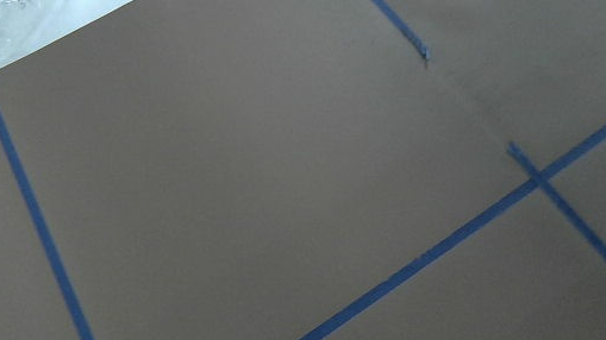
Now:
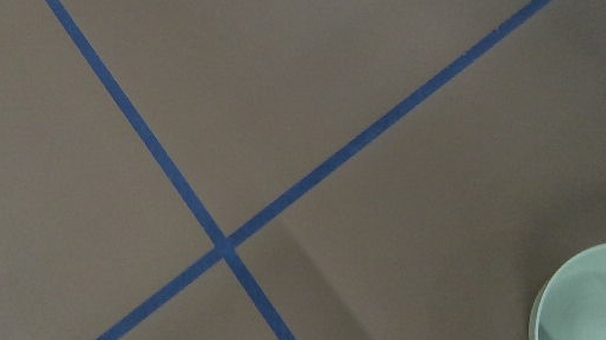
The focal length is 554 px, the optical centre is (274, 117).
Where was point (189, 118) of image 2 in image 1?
[131, 317]
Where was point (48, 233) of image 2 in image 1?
out of view
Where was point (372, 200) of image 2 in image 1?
out of view
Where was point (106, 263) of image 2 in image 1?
out of view
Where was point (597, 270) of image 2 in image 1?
out of view
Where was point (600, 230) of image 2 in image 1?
out of view
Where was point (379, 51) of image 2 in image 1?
[312, 268]
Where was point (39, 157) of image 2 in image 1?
out of view
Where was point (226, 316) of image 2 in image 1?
out of view
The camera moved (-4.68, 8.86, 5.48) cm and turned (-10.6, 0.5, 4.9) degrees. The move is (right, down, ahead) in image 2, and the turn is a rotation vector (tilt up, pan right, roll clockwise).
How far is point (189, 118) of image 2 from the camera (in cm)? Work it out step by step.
Same point in image 1: (131, 317)
Lens distortion: small
Without the rotation = (131, 317) rotated by (10.6, -0.5, -4.9) degrees = (146, 219)
Shift in y = 219 - 118 = 101 px
Pixels from centre = 219 - 117 = 102 px
Depth = (focal length * move down - pixels from centre * move ahead) / shift = (554 * 8.86 - 102 * 5.48) / 101 = (4908.44 - 558.96) / 101 = 4349.48 / 101 = 43.1 cm
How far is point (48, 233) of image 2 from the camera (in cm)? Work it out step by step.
Same point in image 1: out of view, so can't triangulate
Depth by eye ~ 41.8 cm
